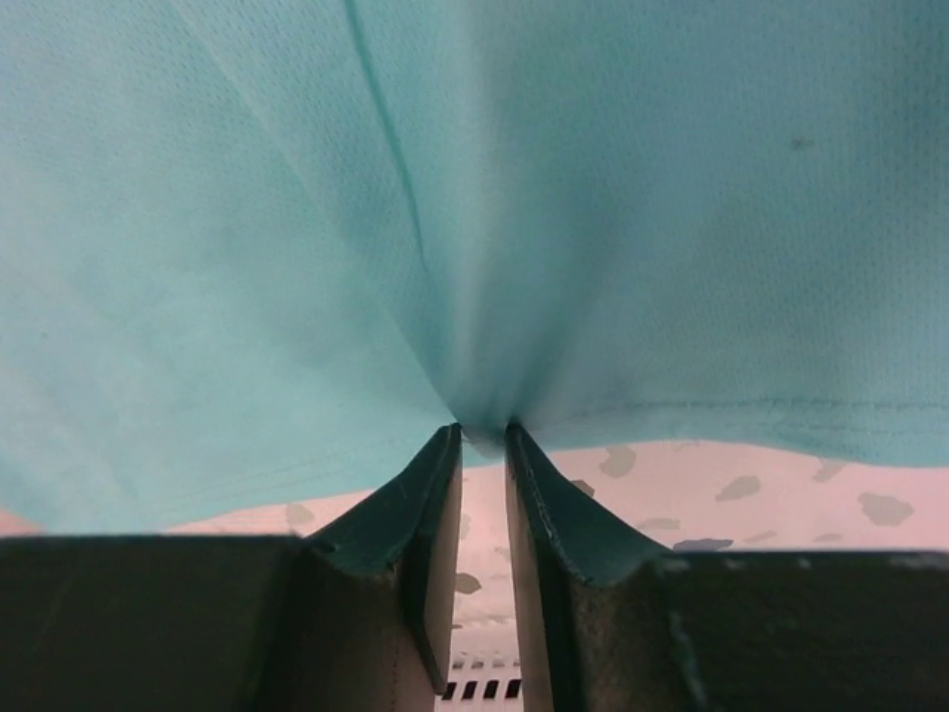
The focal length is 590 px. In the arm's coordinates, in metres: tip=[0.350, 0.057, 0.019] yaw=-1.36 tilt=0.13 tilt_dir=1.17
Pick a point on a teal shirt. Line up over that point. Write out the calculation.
Teal shirt: at (444, 195)
Going straight down, the gripper lands at: (484, 407)
Offset right in the picture ≈ -0.007 m
Offset up in the picture ≈ 0.062 m
Picture right, in the arm's axes = (cos(yaw), sin(yaw)) = (cos(-1.36), sin(-1.36)) = (0.209, -0.978)
Picture up, in the arm's axes = (-sin(yaw), cos(yaw)) = (0.978, 0.209)
Move = offset right × picture right + offset up × picture up = -0.007 × (0.209, -0.978) + 0.062 × (0.978, 0.209) = (0.059, 0.020) m
New position = tip + move = (0.350, 0.057) + (0.059, 0.020) = (0.409, 0.077) m
Length of the move = √(0.059² + 0.020²) = 0.062 m
Already lined up (within 0.02 m)? 0.062 ≥ 0.02, so no
